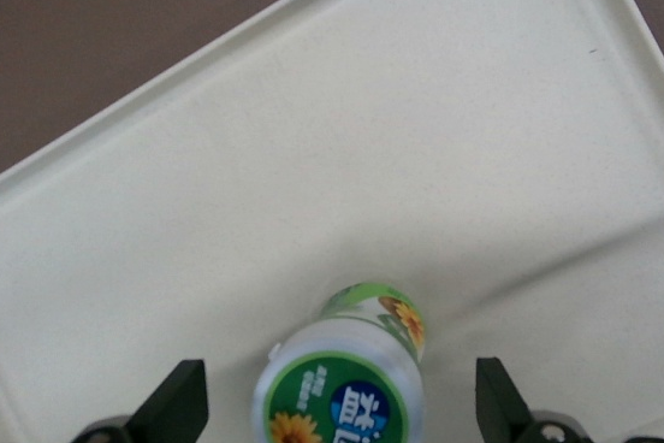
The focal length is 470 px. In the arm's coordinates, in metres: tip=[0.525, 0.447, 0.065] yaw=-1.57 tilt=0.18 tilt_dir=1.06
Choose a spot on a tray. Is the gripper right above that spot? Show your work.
Tray: at (466, 131)
Going straight down, the gripper lands at: (345, 363)
Offset right in the image ~ 0.043 m
Offset up in the image ~ 0.083 m
Image right, in the arm's axes = (cos(yaw), sin(yaw)) = (cos(-1.57), sin(-1.57)) = (0.001, -1.000)
Image up, in the arm's axes = (-sin(yaw), cos(yaw)) = (1.000, 0.001)
Move = offset right * image right + offset up * image up = 0.043 * (0.001, -1.000) + 0.083 * (1.000, 0.001) = (0.083, -0.043) m
Target = tip + move = (0.525, 0.447) + (0.083, -0.043) = (0.608, 0.404) m
Length of the move = sqrt(0.083**2 + (-0.043)**2) = 0.093 m
Lined up (within 0.02 m)? 0.093 >= 0.02, so no
